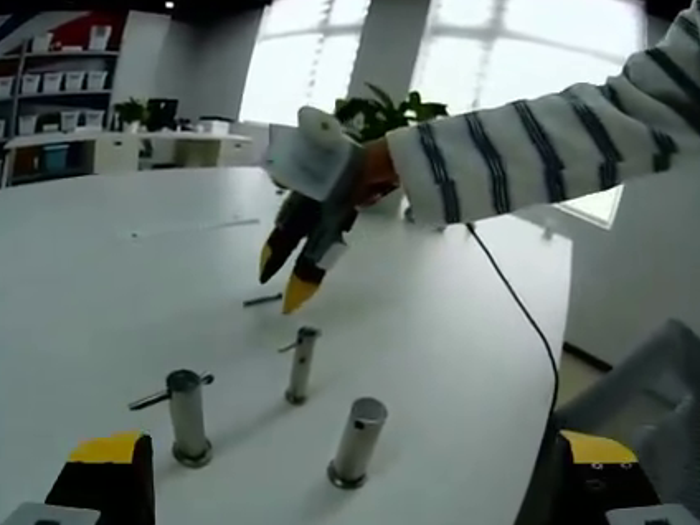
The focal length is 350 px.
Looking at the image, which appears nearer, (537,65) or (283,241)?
(283,241)

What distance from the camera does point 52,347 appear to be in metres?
0.21

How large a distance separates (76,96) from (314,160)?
528.6 centimetres

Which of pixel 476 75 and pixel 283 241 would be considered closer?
pixel 283 241

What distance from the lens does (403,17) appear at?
96.96 inches

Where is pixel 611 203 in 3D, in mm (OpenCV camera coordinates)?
(1756, -427, 1843)

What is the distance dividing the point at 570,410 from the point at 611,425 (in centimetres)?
5.3

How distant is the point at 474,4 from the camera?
6.945 ft

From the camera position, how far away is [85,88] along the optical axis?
329.7 cm

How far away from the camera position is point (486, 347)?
389 millimetres

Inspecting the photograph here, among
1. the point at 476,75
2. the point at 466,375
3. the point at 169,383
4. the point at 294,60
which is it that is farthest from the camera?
the point at 294,60

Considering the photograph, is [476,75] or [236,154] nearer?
[476,75]

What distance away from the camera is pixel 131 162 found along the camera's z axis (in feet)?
7.68

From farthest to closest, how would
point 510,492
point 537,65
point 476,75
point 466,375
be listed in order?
point 476,75, point 537,65, point 466,375, point 510,492

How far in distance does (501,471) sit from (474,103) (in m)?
2.65

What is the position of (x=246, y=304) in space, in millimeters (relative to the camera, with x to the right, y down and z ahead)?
(-111, 45, 364)

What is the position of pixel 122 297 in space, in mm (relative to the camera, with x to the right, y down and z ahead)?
(-242, 34, 315)

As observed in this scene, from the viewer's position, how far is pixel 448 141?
307 millimetres

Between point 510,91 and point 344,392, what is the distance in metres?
2.60

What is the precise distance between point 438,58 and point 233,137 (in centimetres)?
198.5

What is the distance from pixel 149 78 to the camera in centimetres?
414.2

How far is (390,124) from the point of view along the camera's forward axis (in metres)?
0.91

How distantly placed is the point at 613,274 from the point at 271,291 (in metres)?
2.34
